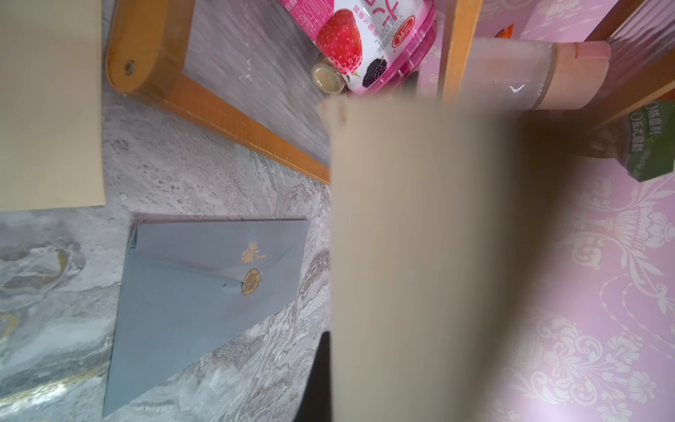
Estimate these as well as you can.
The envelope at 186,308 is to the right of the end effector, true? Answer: no
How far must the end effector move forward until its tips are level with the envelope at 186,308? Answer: 0.065 m
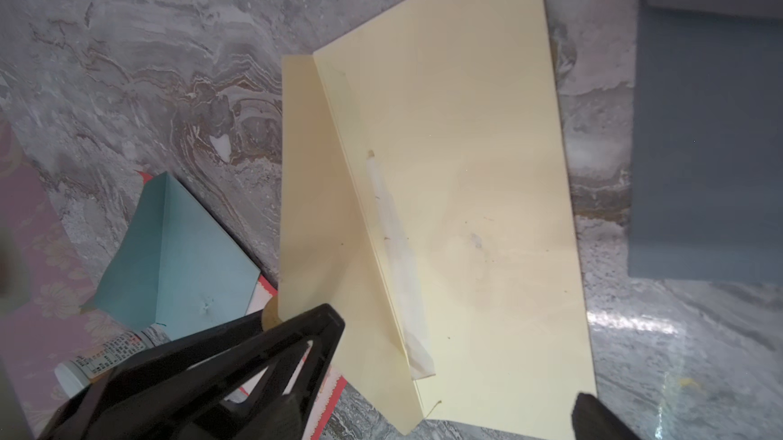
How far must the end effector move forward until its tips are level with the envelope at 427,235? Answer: 0.087 m
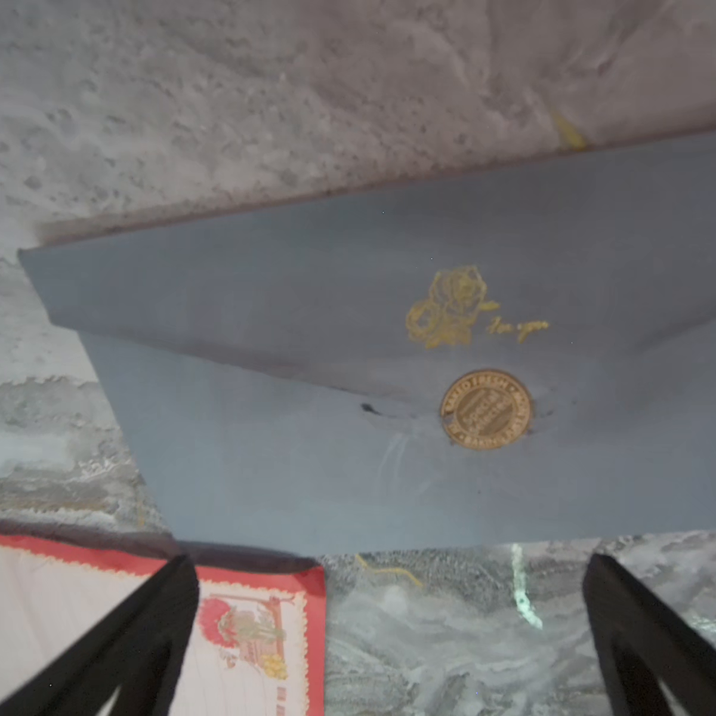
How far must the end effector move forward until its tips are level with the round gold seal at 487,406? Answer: 0.033 m
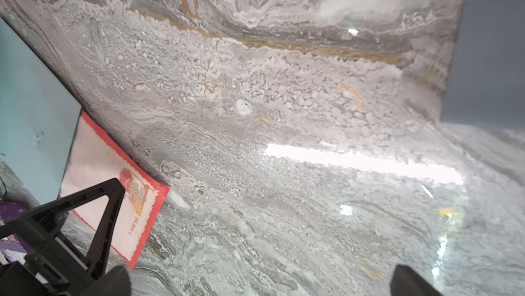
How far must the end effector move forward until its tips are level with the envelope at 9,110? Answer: 0.210 m
